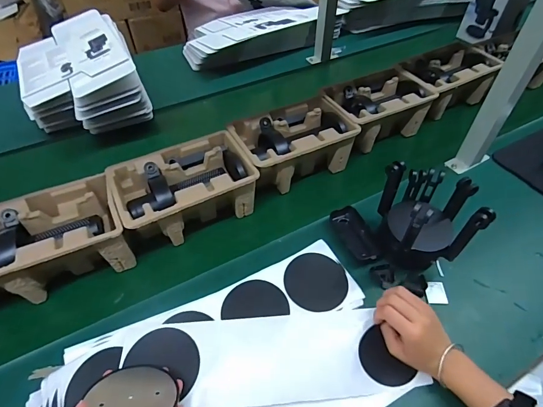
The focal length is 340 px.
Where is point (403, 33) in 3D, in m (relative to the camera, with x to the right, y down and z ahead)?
(0.465, -0.599, 1.179)

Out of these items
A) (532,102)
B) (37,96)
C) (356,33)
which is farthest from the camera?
(356,33)

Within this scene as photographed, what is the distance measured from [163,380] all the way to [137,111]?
61.5cm

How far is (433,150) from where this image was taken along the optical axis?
83.2 centimetres

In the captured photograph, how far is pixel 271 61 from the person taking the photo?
1065mm

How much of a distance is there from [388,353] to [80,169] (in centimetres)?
79.0

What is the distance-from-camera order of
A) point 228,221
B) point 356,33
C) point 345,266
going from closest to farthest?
point 345,266 → point 228,221 → point 356,33

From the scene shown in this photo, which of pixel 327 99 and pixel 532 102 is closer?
pixel 327 99

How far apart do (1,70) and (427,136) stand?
1471 mm

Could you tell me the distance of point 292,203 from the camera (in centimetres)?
70.9

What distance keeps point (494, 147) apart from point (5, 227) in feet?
3.089

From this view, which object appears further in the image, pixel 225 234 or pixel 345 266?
pixel 225 234

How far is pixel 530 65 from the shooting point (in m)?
0.540

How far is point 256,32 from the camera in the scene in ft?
3.236

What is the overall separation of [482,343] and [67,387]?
0.563m

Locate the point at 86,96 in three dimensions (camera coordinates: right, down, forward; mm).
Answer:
(-415, -240, 757)

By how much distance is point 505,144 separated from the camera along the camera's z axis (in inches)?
28.61

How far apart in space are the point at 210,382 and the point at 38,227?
35.8 centimetres

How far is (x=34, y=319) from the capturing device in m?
0.537

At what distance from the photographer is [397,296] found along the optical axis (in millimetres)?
427

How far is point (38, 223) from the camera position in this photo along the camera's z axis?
1.726ft

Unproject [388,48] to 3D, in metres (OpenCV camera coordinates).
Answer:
(0.409, -0.542, 1.166)
